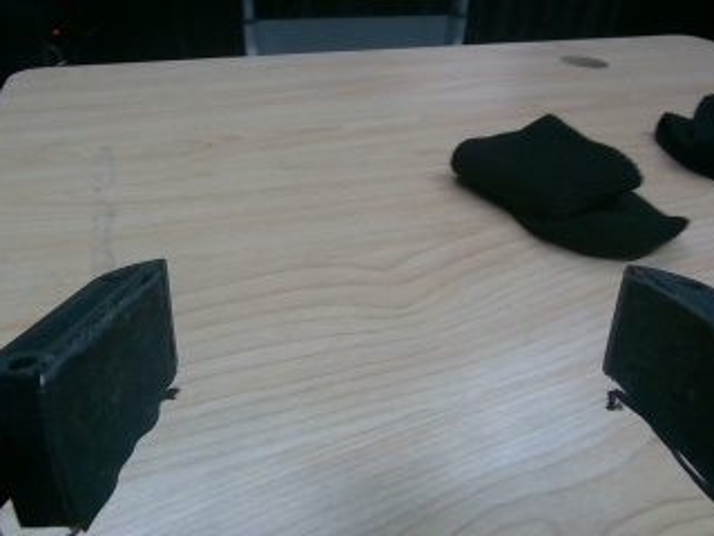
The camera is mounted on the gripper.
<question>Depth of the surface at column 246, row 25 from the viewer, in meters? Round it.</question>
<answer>Around 1.41 m.</answer>
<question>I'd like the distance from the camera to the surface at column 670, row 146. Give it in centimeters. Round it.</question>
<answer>Somewhere near 34 cm.</answer>
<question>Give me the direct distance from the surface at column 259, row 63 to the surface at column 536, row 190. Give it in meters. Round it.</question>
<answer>That's roughly 0.34 m.</answer>
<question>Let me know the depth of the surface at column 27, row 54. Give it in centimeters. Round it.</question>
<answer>104 cm or so.</answer>
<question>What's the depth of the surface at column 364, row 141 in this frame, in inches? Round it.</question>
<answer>Somewhere near 13 in.</answer>
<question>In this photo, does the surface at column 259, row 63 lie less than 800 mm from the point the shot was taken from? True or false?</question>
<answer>True.</answer>
